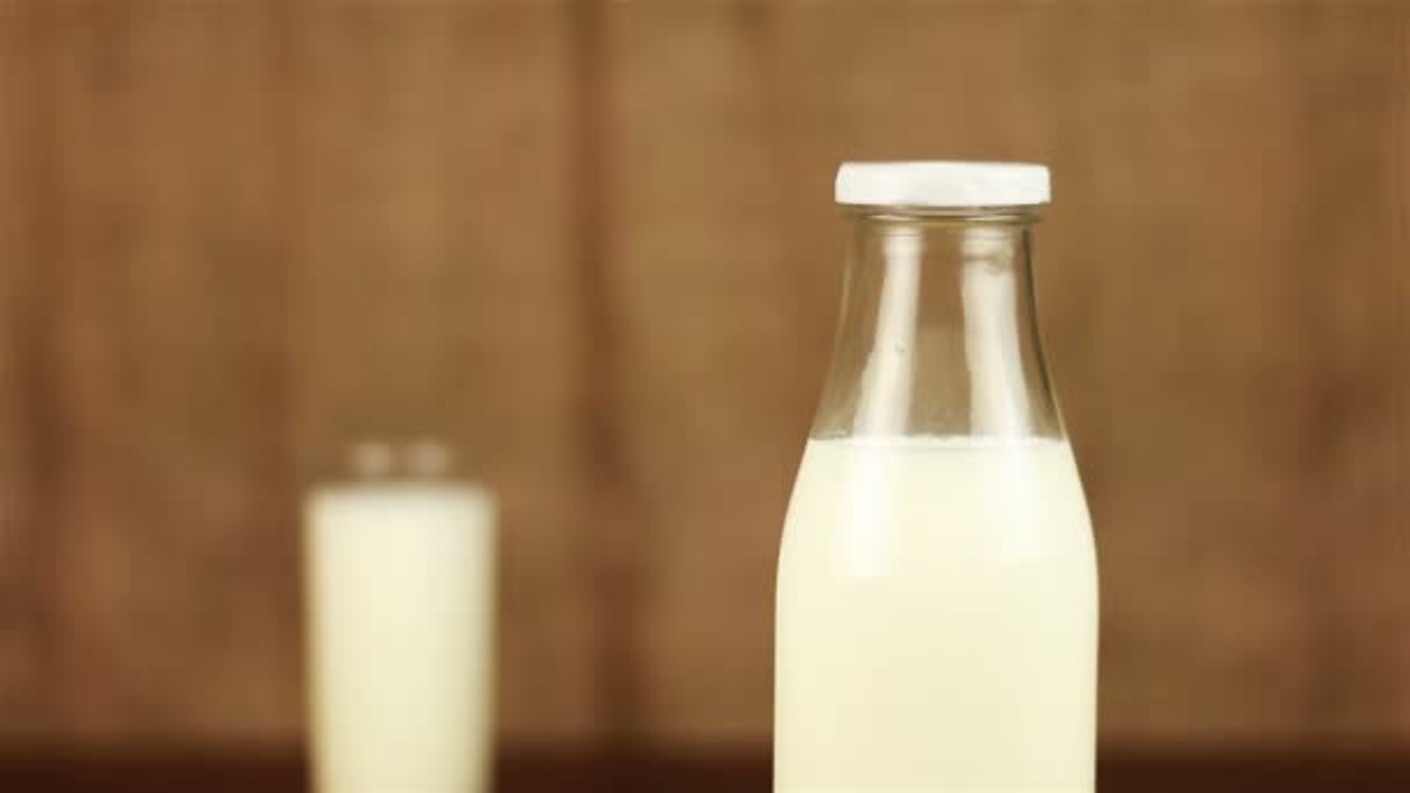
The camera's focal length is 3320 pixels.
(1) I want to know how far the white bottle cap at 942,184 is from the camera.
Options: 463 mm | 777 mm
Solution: 777 mm
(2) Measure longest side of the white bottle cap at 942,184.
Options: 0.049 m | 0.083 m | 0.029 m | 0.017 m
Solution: 0.049 m
